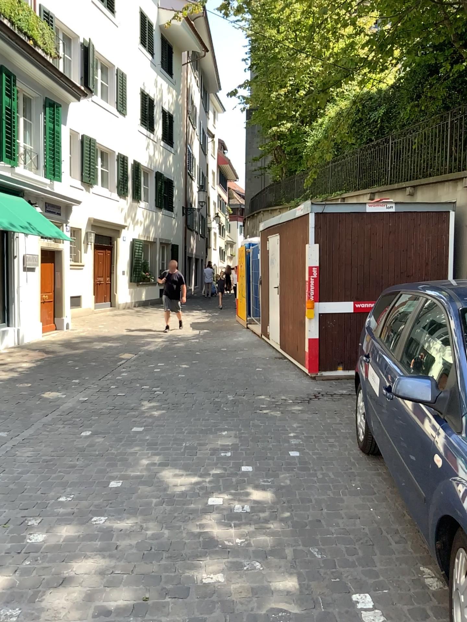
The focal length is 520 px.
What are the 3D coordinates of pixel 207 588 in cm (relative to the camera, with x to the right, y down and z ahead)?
(-14, 136, 254)

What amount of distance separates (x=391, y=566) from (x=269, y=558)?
635 mm

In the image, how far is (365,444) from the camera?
4.35 m

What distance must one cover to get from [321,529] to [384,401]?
2.82 feet

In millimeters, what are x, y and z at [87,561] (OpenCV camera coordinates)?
(-790, 1357, 2799)

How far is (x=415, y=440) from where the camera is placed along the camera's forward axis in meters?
2.48

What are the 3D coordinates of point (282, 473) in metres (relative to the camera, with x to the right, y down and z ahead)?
(0.36, 1.26, 3.98)

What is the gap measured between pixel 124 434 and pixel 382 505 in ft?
8.11

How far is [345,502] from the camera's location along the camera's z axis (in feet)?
11.4

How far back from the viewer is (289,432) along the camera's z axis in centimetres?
489

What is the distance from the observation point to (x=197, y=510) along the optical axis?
11.2 ft

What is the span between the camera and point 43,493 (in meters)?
3.69

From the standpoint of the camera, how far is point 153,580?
261 cm

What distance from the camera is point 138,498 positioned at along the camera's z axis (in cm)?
359

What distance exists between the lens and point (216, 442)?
4.66 metres
